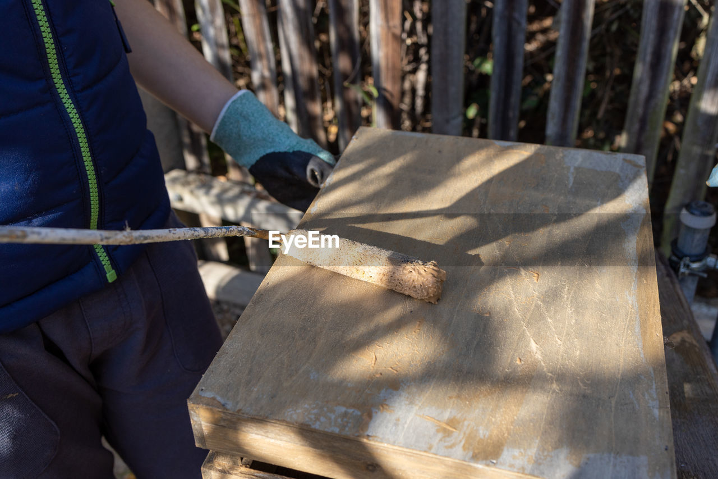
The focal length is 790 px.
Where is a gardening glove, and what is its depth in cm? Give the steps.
Position in the image: (271, 150)
Edges: (222, 109), (317, 191)
Size in pixels = √((317 - 222)² + (191 - 109)²) = 125 px
Real size ≈ 17.0 cm
Distance from the camera = focal length · real size / size in pixels = 790 · 17.0 / 125 = 107.4 cm
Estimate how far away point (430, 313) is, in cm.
79.0
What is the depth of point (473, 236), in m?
0.869
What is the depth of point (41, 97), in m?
0.826
